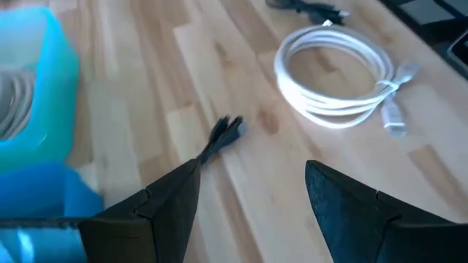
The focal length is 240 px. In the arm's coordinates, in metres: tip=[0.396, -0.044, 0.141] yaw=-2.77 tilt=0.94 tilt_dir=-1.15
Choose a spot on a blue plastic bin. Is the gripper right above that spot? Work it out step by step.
Blue plastic bin: at (34, 39)
Going straight down, the gripper lands at: (257, 233)
Offset right in the picture ≈ -0.284 m
Offset up in the picture ≈ 0.231 m
Picture right, in the arm's axes = (cos(yaw), sin(yaw)) = (cos(-2.77), sin(-2.77)) = (-0.932, -0.363)
Picture up, in the arm's axes = (-sin(yaw), cos(yaw)) = (0.363, -0.932)
Move = offset right × picture right + offset up × picture up = -0.284 × (-0.932, -0.363) + 0.231 × (0.363, -0.932) = (0.349, -0.112) m
New position = tip + move = (0.396, -0.044) + (0.349, -0.112) = (0.745, -0.156) m
Length of the move = √(0.349² + (-0.112)²) = 0.367 m
Lined up (within 0.02 m)? 0.367 ≥ 0.02, so no
